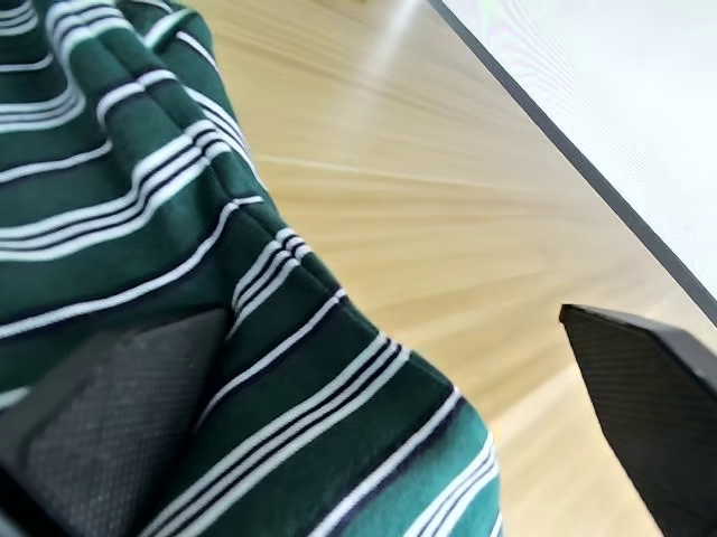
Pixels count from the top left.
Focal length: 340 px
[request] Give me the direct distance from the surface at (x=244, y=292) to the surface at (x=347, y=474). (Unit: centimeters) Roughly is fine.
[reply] 5 centimeters.
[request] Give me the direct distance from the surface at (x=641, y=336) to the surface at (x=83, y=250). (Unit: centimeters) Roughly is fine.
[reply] 14 centimeters.
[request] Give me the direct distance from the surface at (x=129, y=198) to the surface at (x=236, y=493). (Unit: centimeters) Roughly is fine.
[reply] 9 centimeters.
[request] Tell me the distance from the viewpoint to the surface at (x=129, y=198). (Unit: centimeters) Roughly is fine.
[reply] 10 centimeters.
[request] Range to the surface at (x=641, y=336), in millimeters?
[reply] 63 millimeters.
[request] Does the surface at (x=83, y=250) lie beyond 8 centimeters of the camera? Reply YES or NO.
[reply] YES.
